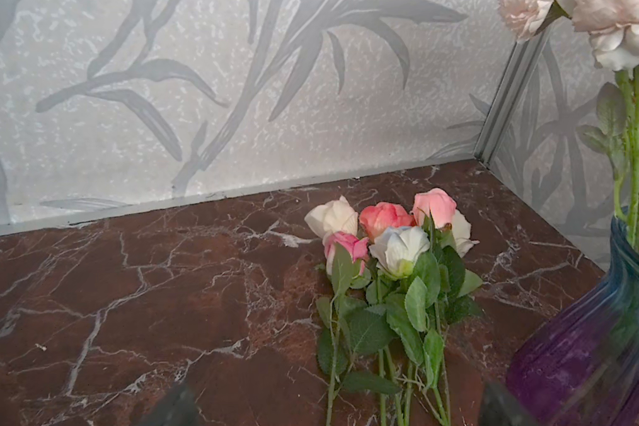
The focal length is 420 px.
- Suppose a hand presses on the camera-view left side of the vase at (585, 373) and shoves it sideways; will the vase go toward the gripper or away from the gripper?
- Away from the gripper
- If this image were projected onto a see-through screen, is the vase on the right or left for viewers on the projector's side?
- Right
